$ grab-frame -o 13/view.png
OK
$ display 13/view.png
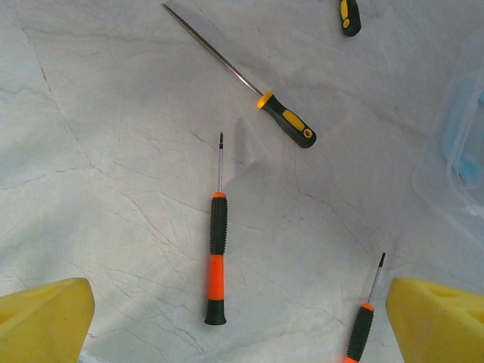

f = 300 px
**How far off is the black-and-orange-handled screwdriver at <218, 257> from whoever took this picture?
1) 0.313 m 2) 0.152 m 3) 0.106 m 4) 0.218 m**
4)

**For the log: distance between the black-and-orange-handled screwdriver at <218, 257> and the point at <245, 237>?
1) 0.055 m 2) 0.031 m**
2)

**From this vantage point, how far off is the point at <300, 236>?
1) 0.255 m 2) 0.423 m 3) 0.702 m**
1)

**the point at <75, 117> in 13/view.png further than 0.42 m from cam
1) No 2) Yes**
1)

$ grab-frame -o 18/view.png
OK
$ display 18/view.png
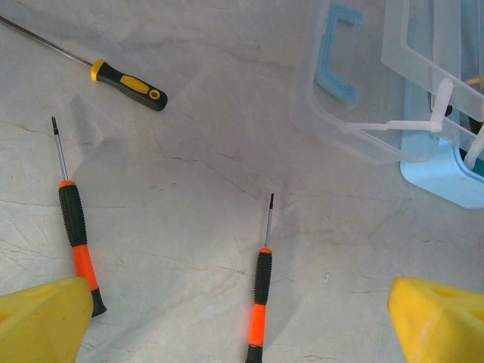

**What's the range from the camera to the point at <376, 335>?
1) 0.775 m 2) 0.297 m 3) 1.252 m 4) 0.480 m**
2)

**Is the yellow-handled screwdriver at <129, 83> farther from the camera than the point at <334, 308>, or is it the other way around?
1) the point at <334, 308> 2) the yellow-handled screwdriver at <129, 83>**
1)

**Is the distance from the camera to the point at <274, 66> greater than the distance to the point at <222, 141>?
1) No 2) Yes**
2)

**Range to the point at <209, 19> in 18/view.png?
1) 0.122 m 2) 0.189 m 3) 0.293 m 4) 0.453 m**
3)

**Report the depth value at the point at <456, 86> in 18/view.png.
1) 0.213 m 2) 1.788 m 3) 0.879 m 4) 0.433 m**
1)

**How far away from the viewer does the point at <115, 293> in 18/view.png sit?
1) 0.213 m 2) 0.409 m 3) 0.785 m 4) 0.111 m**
1)

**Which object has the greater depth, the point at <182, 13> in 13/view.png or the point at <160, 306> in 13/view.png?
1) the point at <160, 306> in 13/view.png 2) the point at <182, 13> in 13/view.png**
2)

